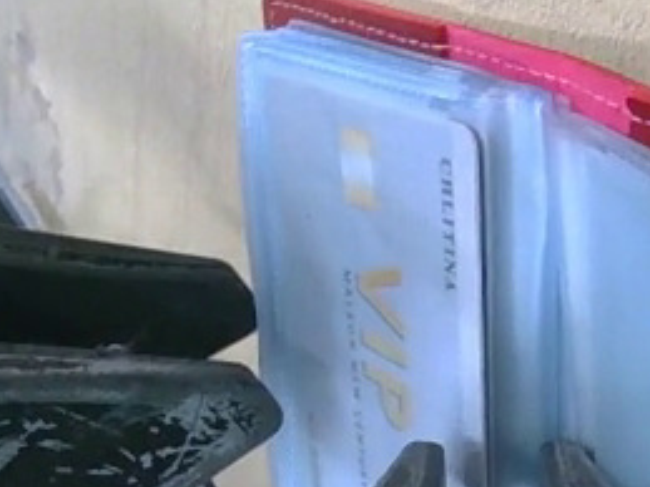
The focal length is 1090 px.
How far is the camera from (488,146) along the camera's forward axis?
0.440 ft

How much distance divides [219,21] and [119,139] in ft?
0.316

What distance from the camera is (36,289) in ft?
0.601

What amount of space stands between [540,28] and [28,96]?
297mm

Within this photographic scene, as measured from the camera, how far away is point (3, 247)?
0.597ft

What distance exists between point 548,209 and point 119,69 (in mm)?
190

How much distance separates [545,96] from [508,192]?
13 mm

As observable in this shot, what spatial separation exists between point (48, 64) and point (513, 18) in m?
0.253

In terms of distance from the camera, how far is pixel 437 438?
0.154m

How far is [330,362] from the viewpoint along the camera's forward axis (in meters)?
0.178

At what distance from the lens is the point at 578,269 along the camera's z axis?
12.9 cm

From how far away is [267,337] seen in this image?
19.5cm

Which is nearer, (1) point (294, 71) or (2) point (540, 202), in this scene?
(2) point (540, 202)

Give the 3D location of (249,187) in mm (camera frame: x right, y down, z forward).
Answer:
(-12, -9, 186)

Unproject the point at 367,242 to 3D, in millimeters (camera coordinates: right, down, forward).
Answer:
(7, 0, 159)

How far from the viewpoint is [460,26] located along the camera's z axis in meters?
0.148

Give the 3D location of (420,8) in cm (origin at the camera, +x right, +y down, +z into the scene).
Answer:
(1.4, -3.3, 16.0)

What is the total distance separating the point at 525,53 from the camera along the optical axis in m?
0.135
